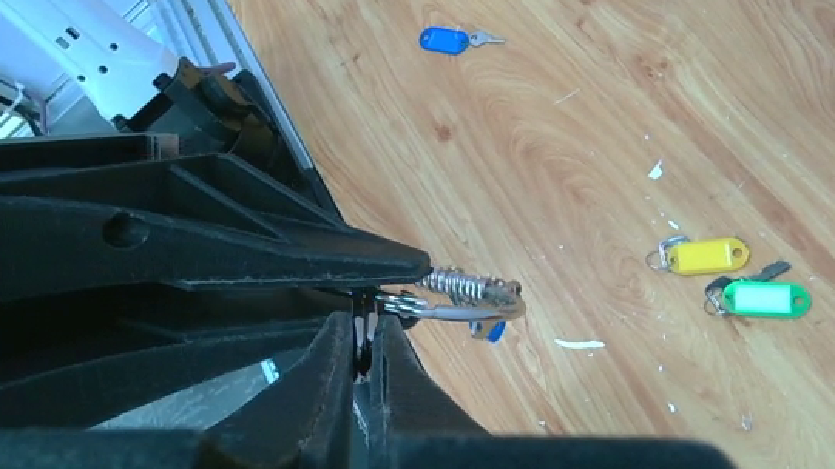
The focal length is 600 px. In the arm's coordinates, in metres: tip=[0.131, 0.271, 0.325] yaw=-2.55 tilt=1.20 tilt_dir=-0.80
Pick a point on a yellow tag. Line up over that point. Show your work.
Yellow tag: pixel (710, 255)
Going straight down, the gripper lands at: (558, 397)
Gap right in the picture ≈ 0.108 m
Gap up in the picture ≈ 0.090 m
Picture right, in the arm's axes = (cos(yaw), sin(yaw)) = (cos(-2.55), sin(-2.55)) = (-0.830, -0.558)
Picture up, in the arm's axes = (-sin(yaw), cos(yaw)) = (0.558, -0.830)
Move = gap right × picture right + gap up × picture up = 0.108 × (-0.830, -0.558) + 0.090 × (0.558, -0.830) = (-0.039, -0.135) m
New position = tip + move = (0.131, 0.271) + (-0.039, -0.135) = (0.092, 0.136) m
Length of the move = √((-0.039)² + (-0.135)²) = 0.141 m
Lined up already (within 0.02 m)? 0.141 ≥ 0.02, so no
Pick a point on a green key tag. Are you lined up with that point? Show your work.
Green key tag: pixel (744, 296)
Going straight down, the gripper lands at: (558, 397)
Gap right in the picture ≈ 0.124 m
Gap up in the picture ≈ 0.060 m
Picture right, in the arm's axes = (cos(yaw), sin(yaw)) = (cos(-2.55), sin(-2.55)) = (-0.830, -0.558)
Picture up, in the arm's axes = (-sin(yaw), cos(yaw)) = (0.558, -0.830)
Move = gap right × picture right + gap up × picture up = 0.124 × (-0.830, -0.558) + 0.060 × (0.558, -0.830) = (-0.069, -0.119) m
New position = tip + move = (0.131, 0.271) + (-0.069, -0.119) = (0.062, 0.152) m
Length of the move = √((-0.069)² + (-0.119)²) = 0.138 m
Lined up (within 0.02 m)? 0.138 ≥ 0.02, so no
